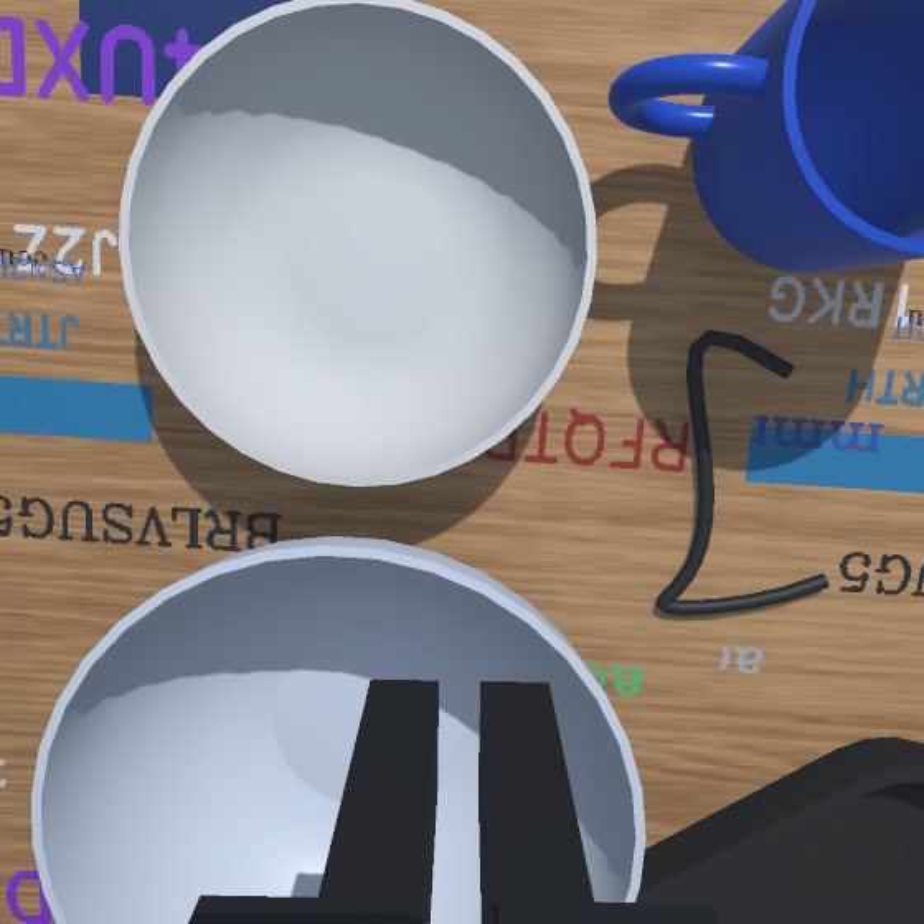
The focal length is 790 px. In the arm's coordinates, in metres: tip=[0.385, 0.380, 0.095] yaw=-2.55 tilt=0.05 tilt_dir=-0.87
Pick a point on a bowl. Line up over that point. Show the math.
Bowl: at (357, 240)
Where the gripper would land: (465, 497)
Gap right in the image ≈ -0.040 m
Gap up in the image ≈ 0.092 m
Image right, in the arm's axes = (cos(yaw), sin(yaw)) = (cos(-2.55), sin(-2.55)) = (-0.830, -0.558)
Image up, in the arm's axes = (-sin(yaw), cos(yaw)) = (0.558, -0.830)
Move = gap right * image right + gap up * image up = -0.040 * (-0.830, -0.558) + 0.092 * (0.558, -0.830) = (0.085, -0.054) m
Target = tip + move = (0.385, 0.380) + (0.085, -0.054) = (0.470, 0.326) m
Distance to move = sqrt(0.085^2 + (-0.054)^2) = 0.101 m
Lined up before moving (within 0.02 m)? 0.101 >= 0.02, so no
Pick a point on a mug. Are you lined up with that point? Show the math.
Mug: at (837, 119)
Where the gripper would land: (465, 497)
Gap right in the image ≈ 0.123 m
Gap up in the image ≈ 0.135 m
Image right, in the arm's axes = (cos(yaw), sin(yaw)) = (cos(-2.55), sin(-2.55)) = (-0.830, -0.558)
Image up, in the arm's axes = (-sin(yaw), cos(yaw)) = (0.558, -0.830)
Move = gap right * image right + gap up * image up = 0.123 * (-0.830, -0.558) + 0.135 * (0.558, -0.830) = (-0.027, -0.181) m
Target = tip + move = (0.385, 0.380) + (-0.027, -0.181) = (0.358, 0.199) m
Distance to move = sqrt((-0.027)^2 + (-0.181)^2) = 0.183 m
Lined up (within 0.02 m)? 0.183 >= 0.02, so no
